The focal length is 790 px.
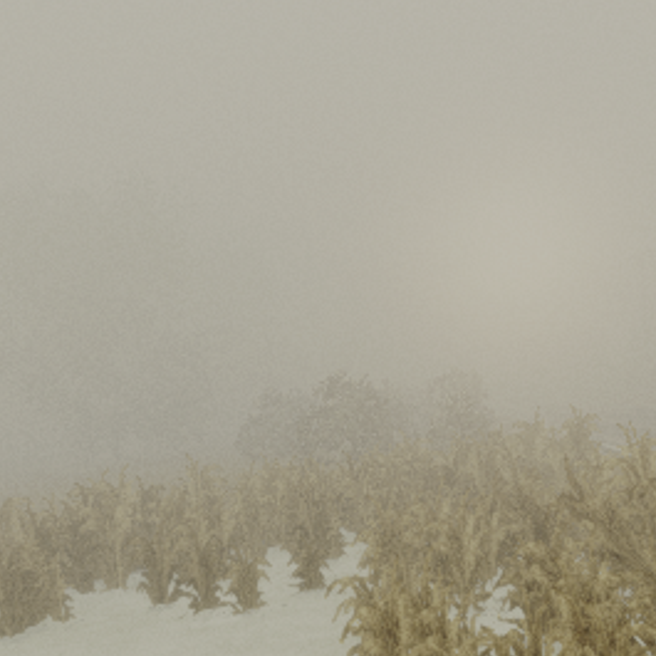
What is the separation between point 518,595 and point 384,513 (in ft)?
14.4

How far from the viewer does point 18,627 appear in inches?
503

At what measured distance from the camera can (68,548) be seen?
1511 centimetres

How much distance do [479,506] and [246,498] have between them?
18.6 feet

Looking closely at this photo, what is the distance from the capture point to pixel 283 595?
14055mm

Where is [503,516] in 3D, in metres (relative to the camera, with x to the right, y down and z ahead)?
(2.92, 3.14, 12.49)

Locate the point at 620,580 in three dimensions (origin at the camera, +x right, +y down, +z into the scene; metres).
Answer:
(2.68, 2.34, 6.72)

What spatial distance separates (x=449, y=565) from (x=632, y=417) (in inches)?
1079
